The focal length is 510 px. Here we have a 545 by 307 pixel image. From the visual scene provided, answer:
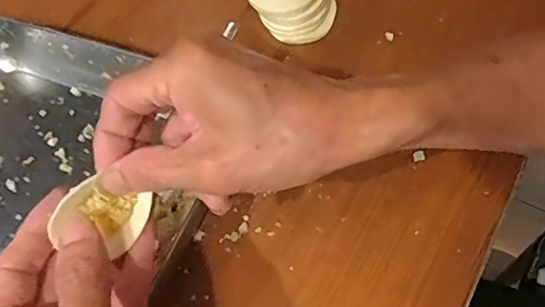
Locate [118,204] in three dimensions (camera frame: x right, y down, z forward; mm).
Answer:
(-79, 26, 281)

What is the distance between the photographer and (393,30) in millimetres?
395

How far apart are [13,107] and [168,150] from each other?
9.45 inches

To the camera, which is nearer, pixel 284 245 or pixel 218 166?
pixel 218 166

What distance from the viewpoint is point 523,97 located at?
0.883 feet

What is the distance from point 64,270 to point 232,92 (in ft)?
0.36

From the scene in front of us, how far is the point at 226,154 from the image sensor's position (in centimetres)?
23.9

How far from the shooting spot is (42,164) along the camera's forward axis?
0.41 m

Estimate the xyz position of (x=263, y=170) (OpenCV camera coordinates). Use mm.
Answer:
(-3, 8, 240)

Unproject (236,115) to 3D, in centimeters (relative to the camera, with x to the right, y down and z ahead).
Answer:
(-1.6, -1.7, 23.8)

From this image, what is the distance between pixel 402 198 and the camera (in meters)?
0.33

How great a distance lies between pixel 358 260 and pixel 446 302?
60 millimetres

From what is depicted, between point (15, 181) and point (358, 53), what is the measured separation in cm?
27.3

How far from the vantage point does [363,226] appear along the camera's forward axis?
1.087 feet

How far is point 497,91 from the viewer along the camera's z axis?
26.4 cm

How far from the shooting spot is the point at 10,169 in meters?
0.41

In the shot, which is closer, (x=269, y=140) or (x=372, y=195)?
(x=269, y=140)

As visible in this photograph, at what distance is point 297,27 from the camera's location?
402 mm

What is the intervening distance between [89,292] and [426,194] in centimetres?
20.8

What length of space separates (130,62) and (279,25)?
0.12 m

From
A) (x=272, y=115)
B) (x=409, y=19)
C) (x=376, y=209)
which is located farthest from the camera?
(x=409, y=19)

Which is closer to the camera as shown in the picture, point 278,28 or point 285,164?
point 285,164

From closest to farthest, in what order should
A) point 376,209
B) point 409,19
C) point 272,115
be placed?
point 272,115 < point 376,209 < point 409,19
